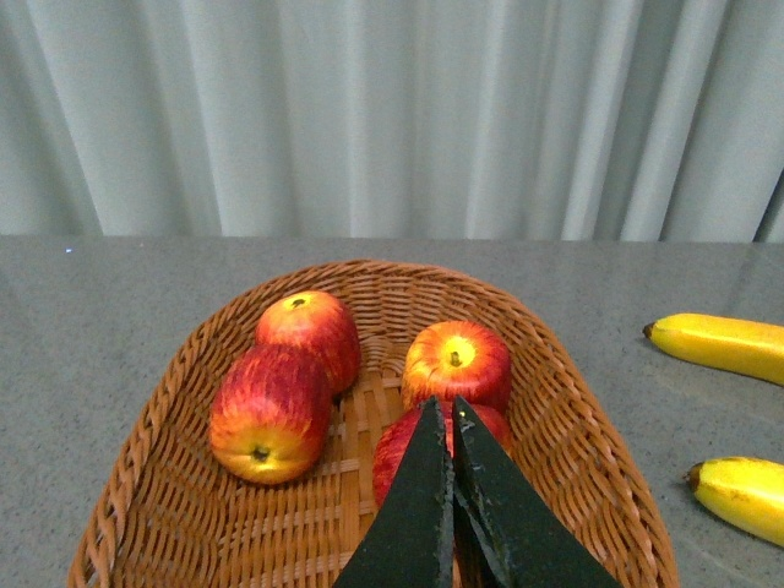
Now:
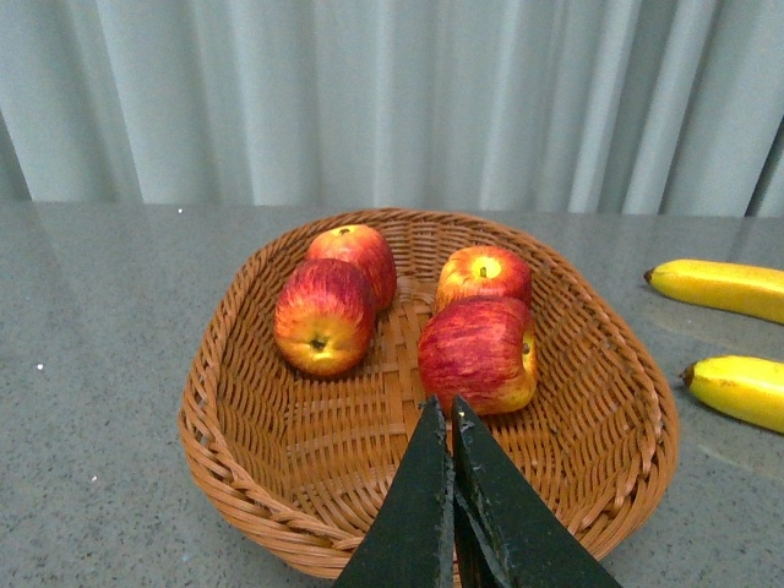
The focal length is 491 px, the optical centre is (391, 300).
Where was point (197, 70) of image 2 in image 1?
[154, 91]
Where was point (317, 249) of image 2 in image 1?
[266, 328]
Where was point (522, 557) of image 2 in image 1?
on the gripper
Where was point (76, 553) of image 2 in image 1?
out of view
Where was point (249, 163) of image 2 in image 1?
[214, 190]
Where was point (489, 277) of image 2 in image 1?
[461, 366]
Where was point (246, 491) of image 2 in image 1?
out of view
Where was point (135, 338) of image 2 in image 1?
[67, 422]
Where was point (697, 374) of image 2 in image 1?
[704, 480]
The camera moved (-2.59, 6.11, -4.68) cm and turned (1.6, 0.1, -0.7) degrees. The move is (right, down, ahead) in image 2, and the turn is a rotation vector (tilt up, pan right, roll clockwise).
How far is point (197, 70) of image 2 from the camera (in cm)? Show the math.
Same point in image 1: (154, 91)
Lens distortion: small
Without the rotation = (154, 91) rotated by (-1.6, -0.1, 0.7) degrees = (158, 104)
Shift in x = 158 - 197 = -39 px
Pixels from centre = 158 - 391 = -233 px
Depth = (focal length * move right - pixels from centre * move ahead) / shift = (491 * (-2.59) - (-233) * (-4.68)) / (-39) = (-1271.69 - 1090.44) / (-39) = -2362.13 / (-39) = 60.6 cm
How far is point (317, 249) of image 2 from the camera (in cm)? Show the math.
Same point in image 1: (266, 328)
Lens distortion: small
Without the rotation = (266, 328) rotated by (-1.6, -0.1, 0.7) degrees = (264, 340)
Shift in y = 340 - 249 = 91 px
Pixels from centre = 340 - 300 = 40 px
Depth = (focal length * move down - pixels from centre * move ahead) / shift = (491 * 6.11 - 40 * (-4.68)) / 91 = (3000.01 - (-187.2)) / 91 = 3187.21 / 91 = 35.0 cm
